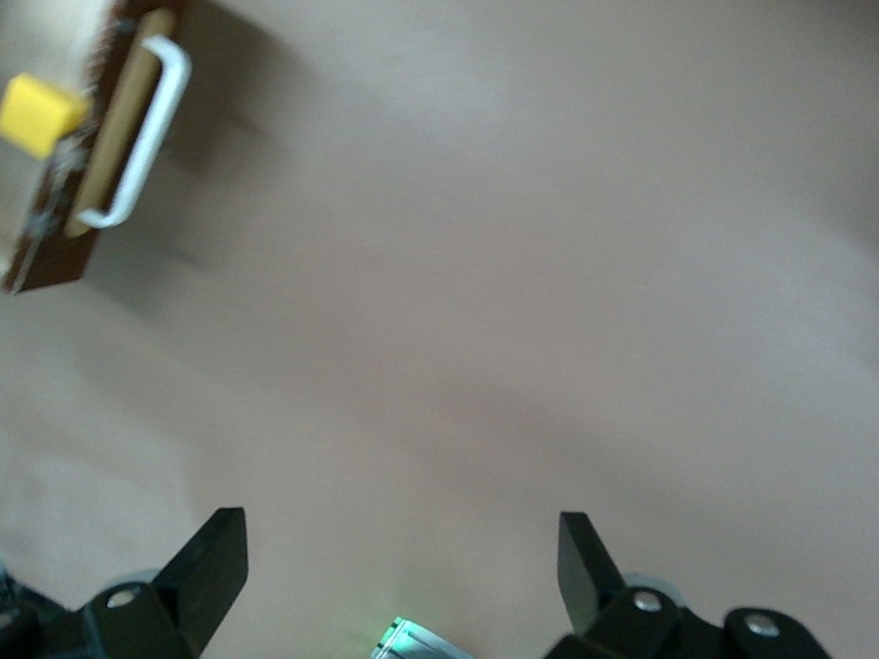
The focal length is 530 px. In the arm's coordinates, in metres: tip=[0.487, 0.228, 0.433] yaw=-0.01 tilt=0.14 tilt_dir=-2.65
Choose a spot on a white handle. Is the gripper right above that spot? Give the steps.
White handle: at (172, 55)
Spot straight below the gripper: (479, 312)
Gap right in the picture ≈ -0.243 m
Gap up in the picture ≈ 0.236 m
Picture right, in the arm's axes = (cos(yaw), sin(yaw)) = (cos(-0.01), sin(-0.01)) = (1.000, -0.010)
Picture up, in the arm's axes = (-sin(yaw), cos(yaw)) = (0.010, 1.000)
Move = gap right * picture right + gap up * picture up = -0.243 * (1.000, -0.010) + 0.236 * (0.010, 1.000) = (-0.241, 0.238) m
Target = tip + move = (0.487, 0.228) + (-0.241, 0.238) = (0.246, 0.466) m
Length of the move = sqrt((-0.241)^2 + 0.238^2) = 0.339 m
Lined up (within 0.02 m)? 0.339 >= 0.02, so no
